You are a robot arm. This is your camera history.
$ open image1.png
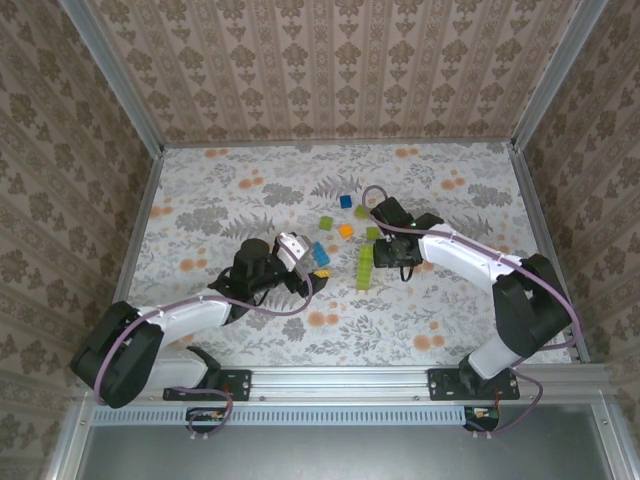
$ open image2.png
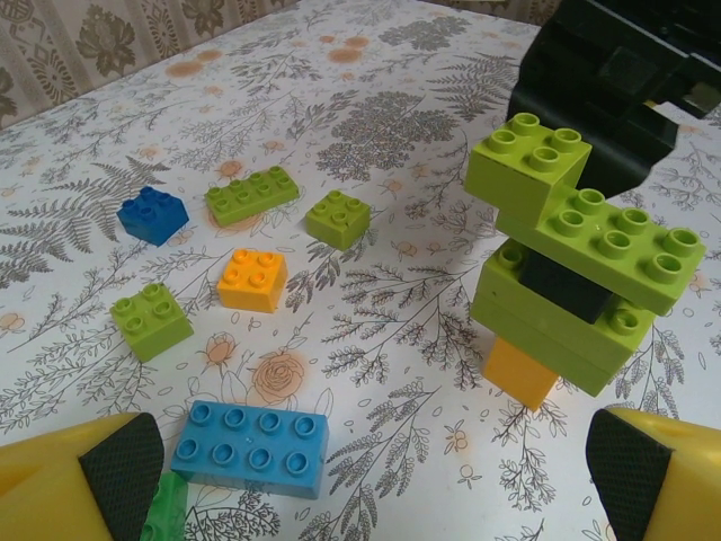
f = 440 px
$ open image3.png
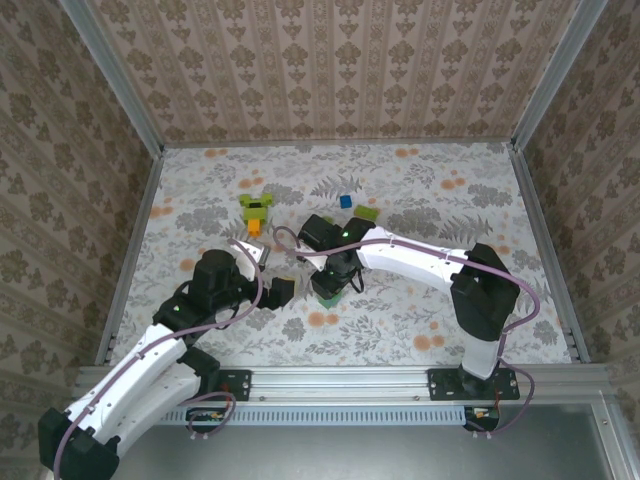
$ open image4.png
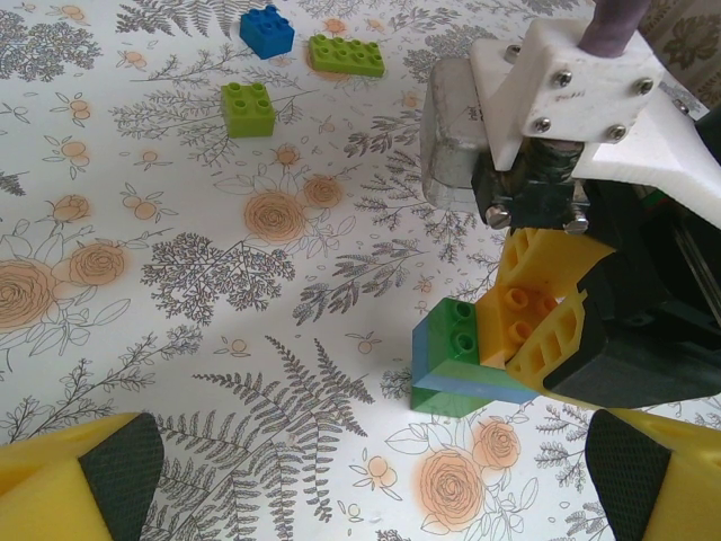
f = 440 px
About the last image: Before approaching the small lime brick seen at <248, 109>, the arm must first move 83 millimetres to the left and 40 millimetres up.
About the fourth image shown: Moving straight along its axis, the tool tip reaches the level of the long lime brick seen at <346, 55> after 348 millimetres.
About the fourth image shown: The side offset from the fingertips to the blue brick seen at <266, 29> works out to 80 millimetres to the left.
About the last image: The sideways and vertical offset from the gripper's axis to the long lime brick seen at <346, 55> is 18 millimetres to the left and 75 millimetres up.
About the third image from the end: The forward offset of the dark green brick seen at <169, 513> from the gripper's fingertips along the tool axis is 45 millimetres.
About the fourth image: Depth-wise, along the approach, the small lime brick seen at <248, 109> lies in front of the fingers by 251 millimetres.
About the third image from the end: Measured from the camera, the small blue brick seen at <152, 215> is 290 millimetres away.
